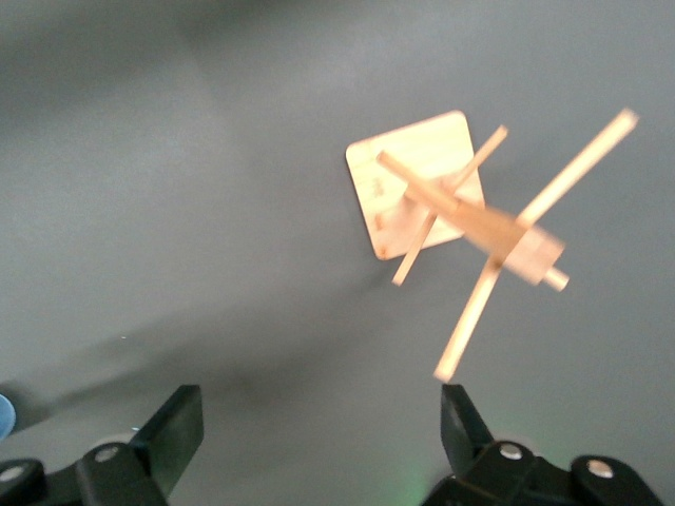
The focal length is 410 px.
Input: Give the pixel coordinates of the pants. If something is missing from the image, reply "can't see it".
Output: can't see it
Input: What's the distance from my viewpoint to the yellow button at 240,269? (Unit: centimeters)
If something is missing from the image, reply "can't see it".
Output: can't see it
